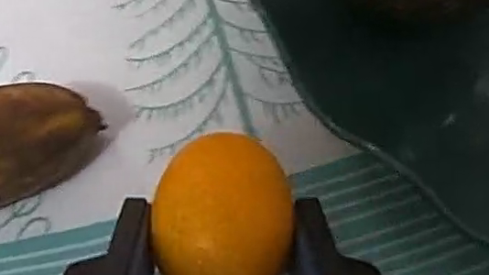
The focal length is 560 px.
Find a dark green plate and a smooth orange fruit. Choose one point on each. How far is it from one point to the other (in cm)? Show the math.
Dark green plate: pixel (475, 115), depth ≈ 13.0 cm
Smooth orange fruit: pixel (222, 230), depth ≈ 10.3 cm
Difference in the image plane ≈ 6.6 cm
Depth difference = 13.0 - 10.3 = 2.7 cm
Straight-line distance = √(difference in the image plane² + depth difference²) = √(6.6² + 2.7²) = 7.1 cm
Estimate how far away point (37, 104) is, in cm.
13.6
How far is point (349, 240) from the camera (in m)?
0.128
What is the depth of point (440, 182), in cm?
10.7
